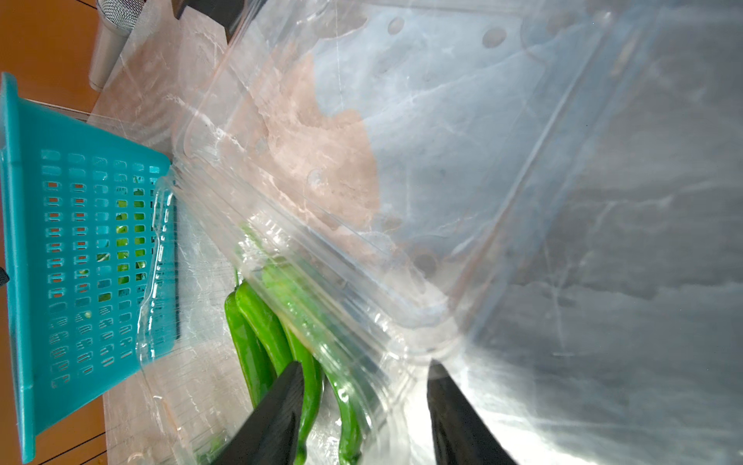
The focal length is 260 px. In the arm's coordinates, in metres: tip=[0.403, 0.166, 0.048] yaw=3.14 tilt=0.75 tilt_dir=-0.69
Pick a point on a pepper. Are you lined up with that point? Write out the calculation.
Pepper: at (254, 359)
Spot straight below the gripper: (408, 341)
Error right in the picture: about -0.094 m
Error up in the picture: about -0.027 m
Picture right, in the arm's axes = (cos(yaw), sin(yaw)) = (cos(3.14), sin(3.14)) = (-1.000, 0.002)
Picture up, in the arm's axes = (-sin(yaw), cos(yaw)) = (-0.002, -1.000)
Move = error right * picture right + error up * picture up = -0.094 * (-1.000, 0.002) + (-0.027) * (-0.002, -1.000) = (0.094, 0.027) m
Goal = tip + move = (0.403, 0.166) + (0.094, 0.027) = (0.497, 0.193) m
Length of the move = sqrt(0.094^2 + 0.027^2) = 0.098 m
Lined up (within 0.02 m)? 0.098 >= 0.02, so no
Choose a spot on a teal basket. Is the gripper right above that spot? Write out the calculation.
Teal basket: at (81, 176)
Spot straight below the gripper: (408, 341)
Error right in the picture: about -0.253 m
Error up in the picture: about 0.085 m
Picture right, in the arm's axes = (cos(yaw), sin(yaw)) = (cos(3.14), sin(3.14)) = (-1.000, 0.002)
Picture up, in the arm's axes = (-sin(yaw), cos(yaw)) = (-0.002, -1.000)
Move = error right * picture right + error up * picture up = -0.253 * (-1.000, 0.002) + 0.085 * (-0.002, -1.000) = (0.253, -0.086) m
Goal = tip + move = (0.403, 0.166) + (0.253, -0.086) = (0.656, 0.080) m
Length of the move = sqrt(0.253^2 + (-0.086)^2) = 0.267 m
Lined up (within 0.02 m)? 0.267 >= 0.02, so no
